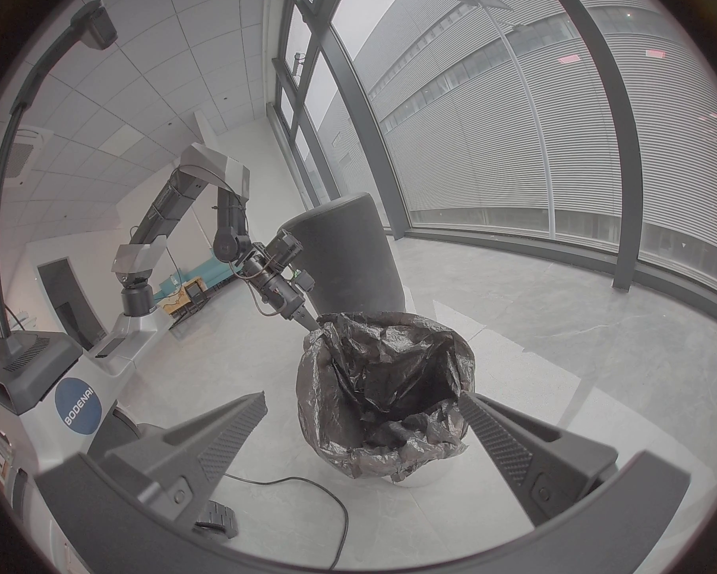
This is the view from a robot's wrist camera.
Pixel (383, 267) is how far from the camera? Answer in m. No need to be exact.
0.60 m
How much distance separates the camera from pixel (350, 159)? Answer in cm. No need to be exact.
196 cm
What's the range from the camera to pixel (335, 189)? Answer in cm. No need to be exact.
273 cm
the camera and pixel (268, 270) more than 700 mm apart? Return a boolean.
false
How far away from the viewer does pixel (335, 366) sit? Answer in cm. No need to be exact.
31 cm
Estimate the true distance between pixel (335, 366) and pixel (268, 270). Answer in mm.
213 mm
